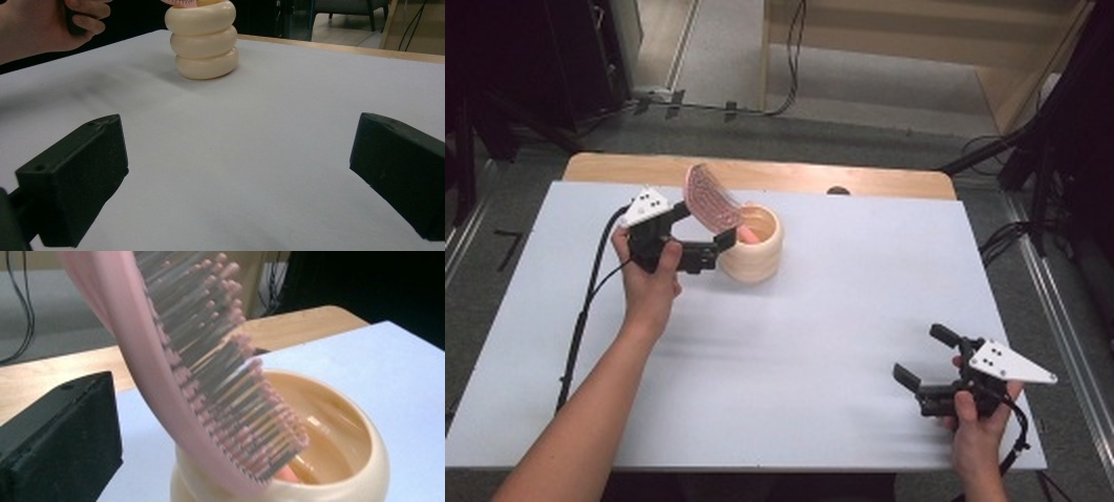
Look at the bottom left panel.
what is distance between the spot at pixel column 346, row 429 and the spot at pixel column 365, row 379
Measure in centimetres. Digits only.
23.4
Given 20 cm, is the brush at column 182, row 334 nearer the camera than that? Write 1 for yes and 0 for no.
1
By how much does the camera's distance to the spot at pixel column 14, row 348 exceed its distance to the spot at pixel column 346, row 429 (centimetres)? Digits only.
131.5
